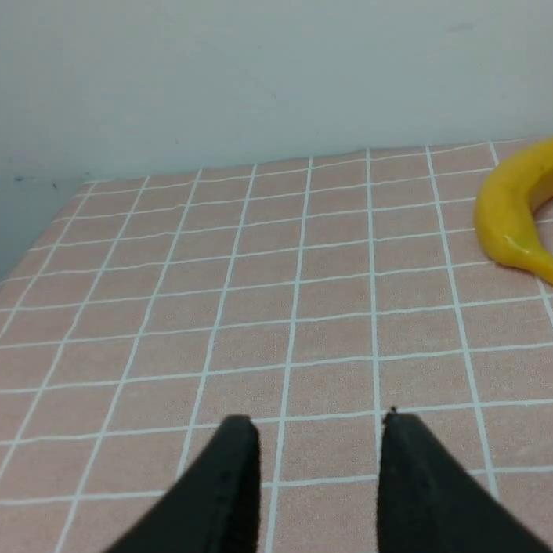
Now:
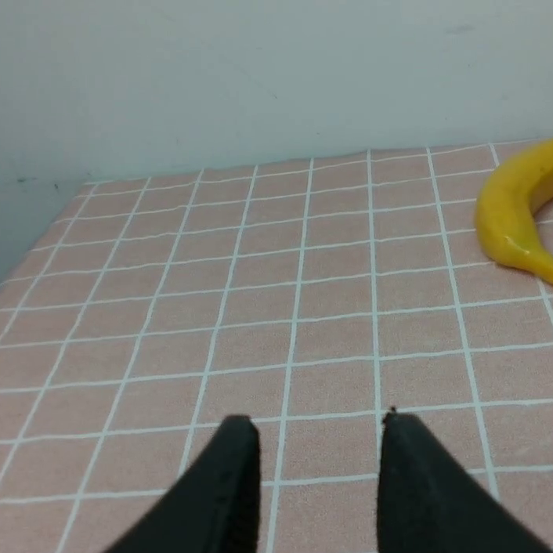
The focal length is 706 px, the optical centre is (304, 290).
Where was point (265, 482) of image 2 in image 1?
[265, 483]
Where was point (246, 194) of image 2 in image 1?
[244, 193]
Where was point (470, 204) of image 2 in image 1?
[469, 203]
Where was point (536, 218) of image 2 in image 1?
[536, 217]
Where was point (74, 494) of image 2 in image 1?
[71, 495]
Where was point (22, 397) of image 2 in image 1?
[20, 398]
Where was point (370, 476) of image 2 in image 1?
[370, 477]
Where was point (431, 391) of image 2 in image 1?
[430, 391]
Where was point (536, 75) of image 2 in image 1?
[535, 74]
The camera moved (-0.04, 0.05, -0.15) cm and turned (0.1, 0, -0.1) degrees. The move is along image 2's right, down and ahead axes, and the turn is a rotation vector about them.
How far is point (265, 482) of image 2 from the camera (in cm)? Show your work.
Same point in image 1: (265, 483)
Lens distortion: small
Corrected for the turn = (265, 483) rotated by (-0.1, 0, 0.1) degrees = (265, 484)
Parallax in y = 484 - 482 = 2 px, too small to triangulate
Depth by eye ~ 30.5 cm
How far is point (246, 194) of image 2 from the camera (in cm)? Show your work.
Same point in image 1: (244, 193)
Lens distortion: small
Corrected for the turn = (244, 193) rotated by (-0.1, 0, 0.1) degrees = (244, 194)
Parallax in x = 244 - 246 = -2 px, too small to triangulate
Depth by eye ~ 52.8 cm
